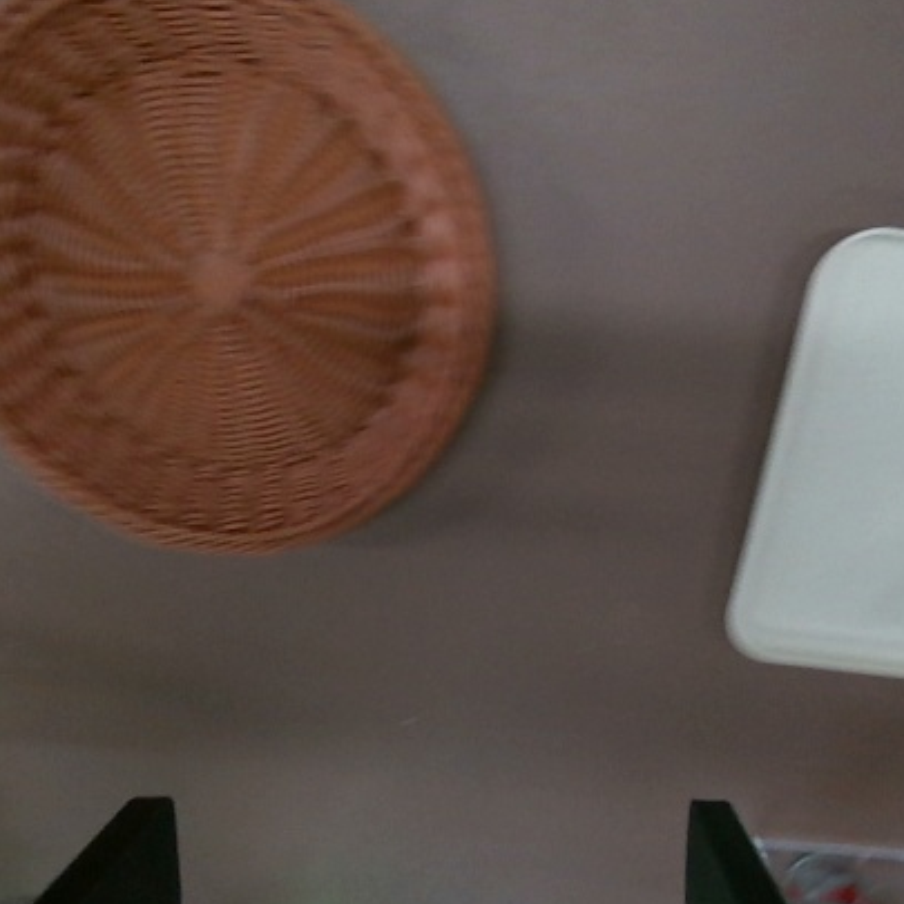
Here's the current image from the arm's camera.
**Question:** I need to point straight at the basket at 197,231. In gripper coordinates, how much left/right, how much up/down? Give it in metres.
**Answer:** left: 0.151 meters / up: 0.163 meters

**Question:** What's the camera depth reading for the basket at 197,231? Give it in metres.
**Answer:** 0.463 meters

